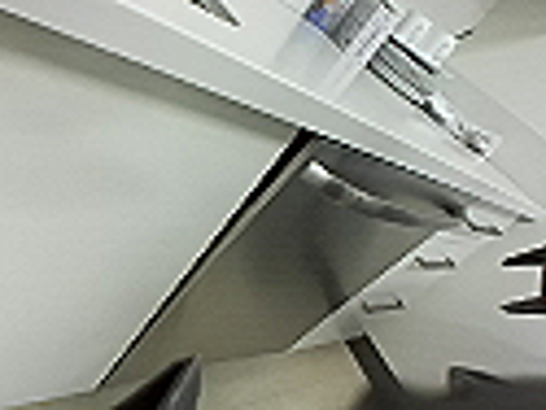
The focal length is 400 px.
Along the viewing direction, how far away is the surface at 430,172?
69.1 cm

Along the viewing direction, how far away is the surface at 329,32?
114.5 cm

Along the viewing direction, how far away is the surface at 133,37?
28.5 cm

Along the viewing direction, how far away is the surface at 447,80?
149.3 cm

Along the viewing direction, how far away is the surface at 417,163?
64.4 cm

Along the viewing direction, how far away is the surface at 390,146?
56.8 cm

